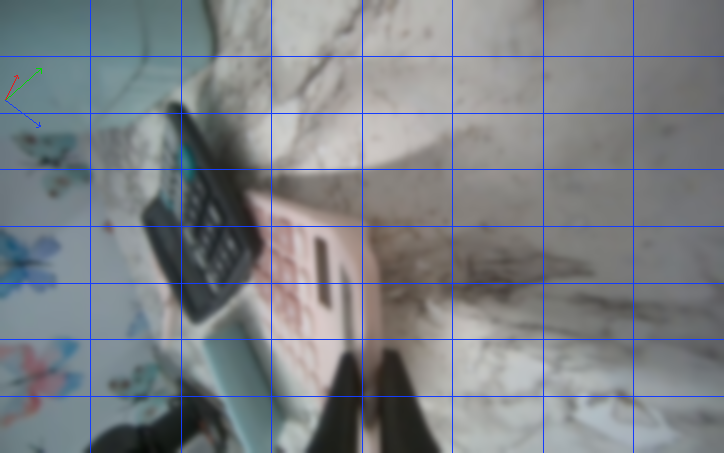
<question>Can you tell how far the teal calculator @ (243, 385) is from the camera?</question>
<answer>23.6 cm</answer>
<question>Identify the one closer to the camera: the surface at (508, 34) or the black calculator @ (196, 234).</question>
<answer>the surface at (508, 34)</answer>
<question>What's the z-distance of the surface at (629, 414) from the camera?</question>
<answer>8.2 cm</answer>
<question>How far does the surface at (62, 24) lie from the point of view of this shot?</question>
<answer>11.1 cm</answer>
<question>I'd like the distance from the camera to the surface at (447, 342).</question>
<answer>11.6 cm</answer>
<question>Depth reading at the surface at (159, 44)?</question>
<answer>14.2 cm</answer>
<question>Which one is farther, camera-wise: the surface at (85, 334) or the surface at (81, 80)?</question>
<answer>the surface at (85, 334)</answer>
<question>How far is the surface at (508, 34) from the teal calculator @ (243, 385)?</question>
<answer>29.5 cm</answer>
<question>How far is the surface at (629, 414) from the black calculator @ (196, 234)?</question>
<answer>23.4 cm</answer>
